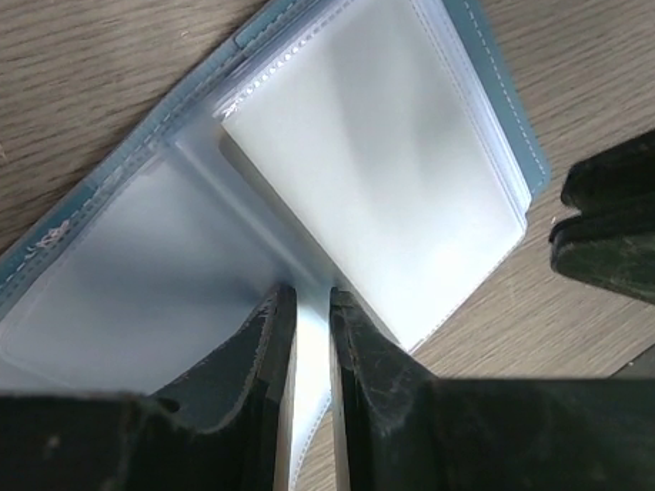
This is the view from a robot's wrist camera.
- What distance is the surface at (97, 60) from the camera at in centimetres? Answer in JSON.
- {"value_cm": 11.0}
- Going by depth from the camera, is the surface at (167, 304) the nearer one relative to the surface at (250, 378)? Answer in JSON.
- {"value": false}
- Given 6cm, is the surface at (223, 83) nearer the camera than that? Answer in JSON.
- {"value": false}
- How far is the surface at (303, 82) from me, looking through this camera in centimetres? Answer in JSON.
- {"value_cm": 12.4}
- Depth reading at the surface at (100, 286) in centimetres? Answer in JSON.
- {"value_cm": 12.3}
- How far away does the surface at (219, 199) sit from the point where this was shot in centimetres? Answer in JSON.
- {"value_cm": 12.8}
